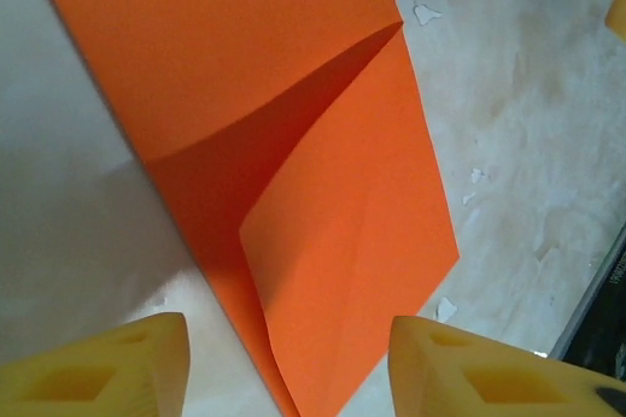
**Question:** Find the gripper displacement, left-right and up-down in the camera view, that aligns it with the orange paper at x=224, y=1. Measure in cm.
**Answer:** 1.5 cm to the left, 5.8 cm up

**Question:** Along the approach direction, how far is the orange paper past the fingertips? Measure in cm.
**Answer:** 4.6 cm

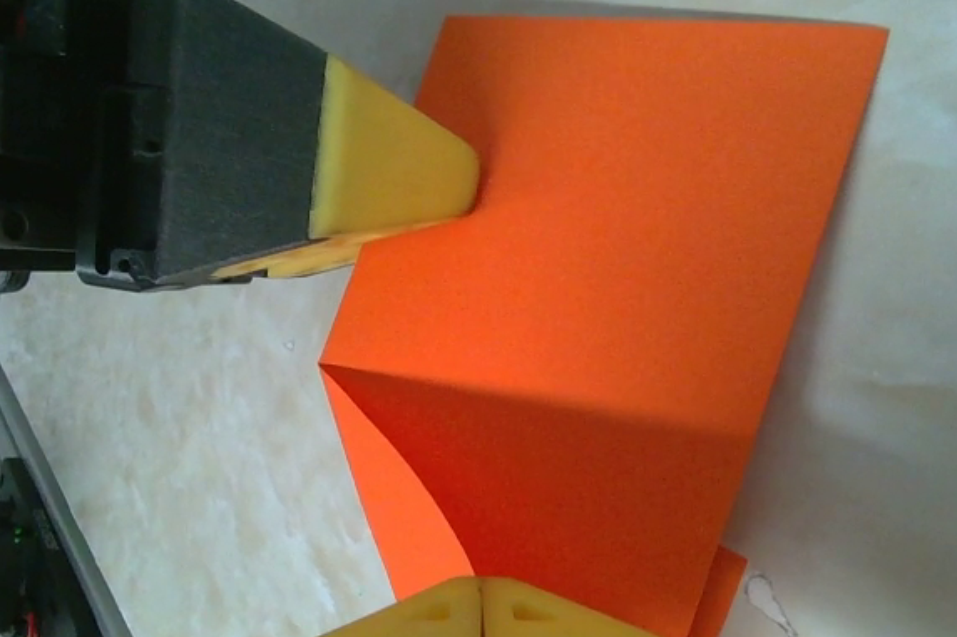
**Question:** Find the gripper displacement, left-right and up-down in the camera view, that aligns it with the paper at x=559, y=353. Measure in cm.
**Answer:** 1.7 cm to the right, 1.6 cm up

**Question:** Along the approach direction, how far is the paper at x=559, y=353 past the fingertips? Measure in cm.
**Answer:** 5.4 cm

